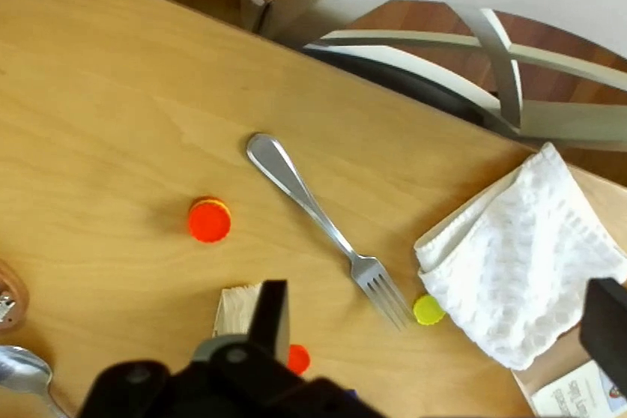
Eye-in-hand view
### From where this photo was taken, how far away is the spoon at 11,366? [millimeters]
422mm or so.

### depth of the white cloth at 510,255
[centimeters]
That's 47.6cm.

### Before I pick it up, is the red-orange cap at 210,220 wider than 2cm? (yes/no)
yes

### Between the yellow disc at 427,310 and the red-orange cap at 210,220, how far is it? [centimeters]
About 21.5cm apart.

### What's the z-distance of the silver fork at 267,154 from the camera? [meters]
Roughly 0.412m.

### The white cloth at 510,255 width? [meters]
About 0.152m across.

